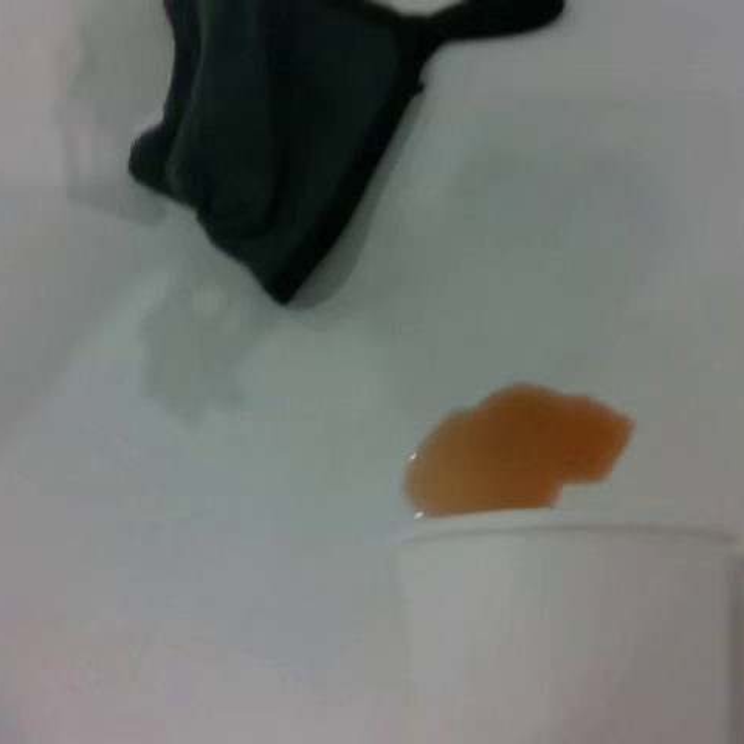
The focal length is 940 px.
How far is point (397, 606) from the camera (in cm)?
24.2
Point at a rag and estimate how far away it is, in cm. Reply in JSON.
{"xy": [279, 140], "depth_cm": 27.9}
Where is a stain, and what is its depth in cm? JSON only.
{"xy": [518, 448], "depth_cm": 25.1}
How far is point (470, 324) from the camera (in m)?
0.27
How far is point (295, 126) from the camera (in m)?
0.29
